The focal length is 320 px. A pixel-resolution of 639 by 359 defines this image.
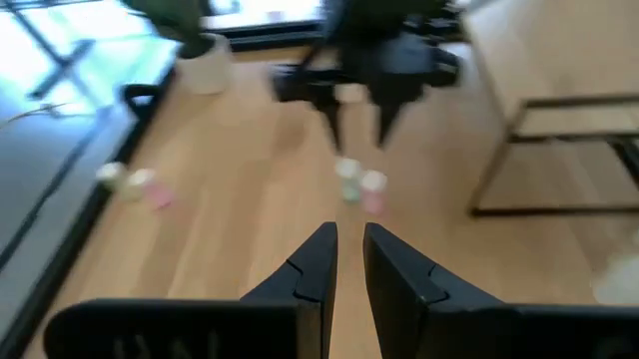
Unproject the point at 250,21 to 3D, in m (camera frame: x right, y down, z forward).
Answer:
(-0.168, -0.375, 0.747)

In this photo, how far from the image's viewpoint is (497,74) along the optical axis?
1.076 feet

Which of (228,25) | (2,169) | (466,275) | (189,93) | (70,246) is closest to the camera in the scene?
(466,275)

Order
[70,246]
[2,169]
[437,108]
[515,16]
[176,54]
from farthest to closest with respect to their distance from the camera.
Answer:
[2,169] > [176,54] > [437,108] > [70,246] > [515,16]

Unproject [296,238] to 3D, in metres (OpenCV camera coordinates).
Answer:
(-0.033, 0.070, 0.406)

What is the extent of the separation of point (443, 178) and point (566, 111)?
0.556ft

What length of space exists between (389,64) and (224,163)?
333 millimetres

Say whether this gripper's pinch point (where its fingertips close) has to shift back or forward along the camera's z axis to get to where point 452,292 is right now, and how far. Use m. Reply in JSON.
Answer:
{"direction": "back", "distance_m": 0.048}

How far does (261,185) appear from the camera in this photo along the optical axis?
466 millimetres

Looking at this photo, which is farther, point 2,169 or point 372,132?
point 2,169

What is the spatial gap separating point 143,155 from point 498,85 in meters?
0.525

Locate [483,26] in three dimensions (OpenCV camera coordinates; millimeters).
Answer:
(193, -187, 383)

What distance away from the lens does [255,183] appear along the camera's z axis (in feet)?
1.539

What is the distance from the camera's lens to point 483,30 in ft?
1.237

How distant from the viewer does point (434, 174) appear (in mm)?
441

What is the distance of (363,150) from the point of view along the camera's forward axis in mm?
484

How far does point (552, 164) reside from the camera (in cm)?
42.6

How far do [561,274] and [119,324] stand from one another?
419 mm

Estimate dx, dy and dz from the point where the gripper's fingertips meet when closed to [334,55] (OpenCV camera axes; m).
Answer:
(0.001, -0.135, 0.185)

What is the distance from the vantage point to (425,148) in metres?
0.470

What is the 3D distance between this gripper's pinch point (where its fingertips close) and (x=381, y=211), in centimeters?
31.3

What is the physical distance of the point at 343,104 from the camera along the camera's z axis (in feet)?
1.814

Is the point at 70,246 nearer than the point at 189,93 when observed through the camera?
Yes

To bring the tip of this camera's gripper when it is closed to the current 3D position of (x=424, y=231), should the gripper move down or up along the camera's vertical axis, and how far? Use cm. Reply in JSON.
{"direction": "down", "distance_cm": 4.0}

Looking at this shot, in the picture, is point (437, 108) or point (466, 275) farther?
point (437, 108)

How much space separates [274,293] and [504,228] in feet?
1.282

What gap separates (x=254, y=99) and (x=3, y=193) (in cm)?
184.4
